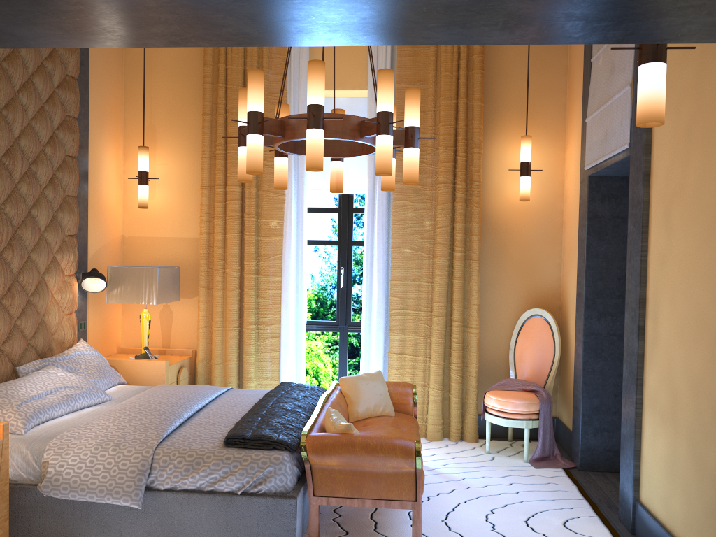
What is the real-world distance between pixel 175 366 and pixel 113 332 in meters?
0.80

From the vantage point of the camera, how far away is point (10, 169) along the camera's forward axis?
3902 millimetres

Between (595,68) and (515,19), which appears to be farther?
(595,68)

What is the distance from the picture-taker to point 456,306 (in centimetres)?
517

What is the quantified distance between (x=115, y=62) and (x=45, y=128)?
4.83 feet

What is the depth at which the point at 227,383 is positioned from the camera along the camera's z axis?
534 centimetres

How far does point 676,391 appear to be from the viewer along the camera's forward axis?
304cm

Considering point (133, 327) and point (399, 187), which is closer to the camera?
point (399, 187)

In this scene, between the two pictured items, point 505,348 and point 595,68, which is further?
point 505,348

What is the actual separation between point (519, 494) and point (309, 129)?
2684 millimetres

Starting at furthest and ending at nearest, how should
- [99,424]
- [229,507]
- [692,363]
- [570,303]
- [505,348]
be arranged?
1. [505,348]
2. [570,303]
3. [99,424]
4. [229,507]
5. [692,363]

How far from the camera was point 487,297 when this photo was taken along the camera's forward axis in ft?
17.6

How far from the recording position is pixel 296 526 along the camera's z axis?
304 cm

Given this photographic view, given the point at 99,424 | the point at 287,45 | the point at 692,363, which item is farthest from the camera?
the point at 99,424

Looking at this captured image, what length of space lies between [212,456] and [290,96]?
3.32m

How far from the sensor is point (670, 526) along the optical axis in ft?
10.1

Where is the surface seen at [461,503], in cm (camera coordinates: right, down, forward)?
(64, 138, 387)

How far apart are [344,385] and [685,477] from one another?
2216mm

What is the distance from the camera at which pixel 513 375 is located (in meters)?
5.21

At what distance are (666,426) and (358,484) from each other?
1.59 metres

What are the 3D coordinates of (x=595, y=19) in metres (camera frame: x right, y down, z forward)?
(0.59, -0.65, 1.53)

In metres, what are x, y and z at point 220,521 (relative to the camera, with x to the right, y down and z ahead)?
(-0.68, 1.19, 3.07)

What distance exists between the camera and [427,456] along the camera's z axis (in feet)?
15.7
